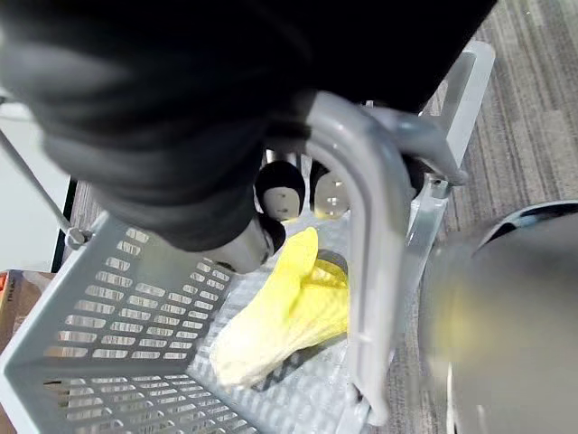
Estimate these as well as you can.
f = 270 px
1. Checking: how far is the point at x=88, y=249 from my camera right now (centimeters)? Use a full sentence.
The range from the camera to the point at x=88, y=249 is 26 cm.
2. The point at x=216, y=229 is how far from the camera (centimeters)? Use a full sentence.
From the lens, the point at x=216, y=229 is about 7 cm away.
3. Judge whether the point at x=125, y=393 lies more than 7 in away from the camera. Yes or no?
Yes
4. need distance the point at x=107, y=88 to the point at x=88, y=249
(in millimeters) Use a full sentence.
A string stretched from the point at x=107, y=88 to the point at x=88, y=249 would measure 274 mm.
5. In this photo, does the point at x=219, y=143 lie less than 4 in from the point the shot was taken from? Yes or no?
Yes
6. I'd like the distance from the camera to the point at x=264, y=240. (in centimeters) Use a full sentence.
The range from the camera to the point at x=264, y=240 is 10 cm.
